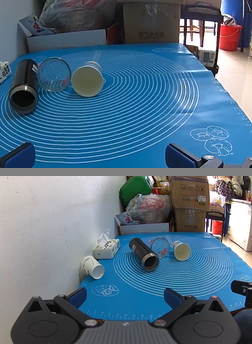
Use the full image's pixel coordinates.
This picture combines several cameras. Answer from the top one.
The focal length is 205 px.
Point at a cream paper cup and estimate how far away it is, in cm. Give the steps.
Location: (88, 78)
Endpoints: (73, 90), (101, 72)
Apparent size = √((101 - 73)² + (90 - 72)²) = 33 px
True size ≈ 7.0 cm
Depth = focal length · true size / apparent size = 205 · 7.0 / 33 = 43.5 cm
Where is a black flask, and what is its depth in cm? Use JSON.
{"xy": [24, 90], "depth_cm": 36.9}
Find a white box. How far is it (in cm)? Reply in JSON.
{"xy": [65, 40], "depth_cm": 78.0}
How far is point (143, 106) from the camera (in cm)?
38.2
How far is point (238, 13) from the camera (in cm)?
186.2
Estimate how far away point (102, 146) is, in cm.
29.7
